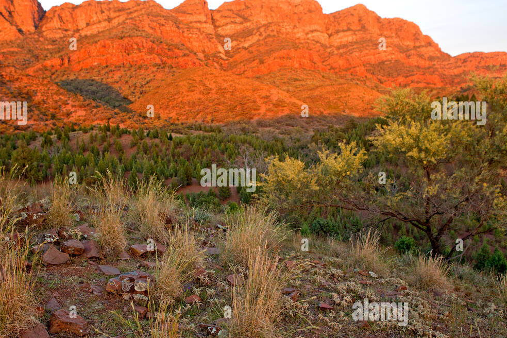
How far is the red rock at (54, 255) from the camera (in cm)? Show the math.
Edge pixels: (42, 256), (69, 256)
Physical span ≈ 32.4 cm
Span in pixels = 69 − 42 = 27 px
Focal length ≈ 330 px
Distance = focal length × physical span ÷ span in pixels = 330 × 32.4 ÷ 27 = 396.0 cm
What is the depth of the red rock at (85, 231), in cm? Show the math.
Edge pixels: (76, 226), (96, 237)
Physical span ≈ 33.1 cm
Span in pixels = √((96 − 76)² + (237 − 226)²) = 23 px
Distance = focal length × physical span ÷ span in pixels = 330 × 33.1 ÷ 23 = 474.9 cm
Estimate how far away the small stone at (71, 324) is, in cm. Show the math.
Edge pixels: (49, 320), (88, 324)
Physical span ≈ 34.6 cm
Span in pixels = √((88 − 49)² + (324 − 320)²) = 39 px
Distance = focal length × physical span ÷ span in pixels = 330 × 34.6 ÷ 39 = 292.8 cm
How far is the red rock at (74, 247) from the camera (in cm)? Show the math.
Edge pixels: (60, 249), (84, 249)
Physical span ≈ 30.1 cm
Span in pixels = 84 − 60 = 24 px
Distance = focal length × physical span ÷ span in pixels = 330 × 30.1 ÷ 24 = 413.9 cm
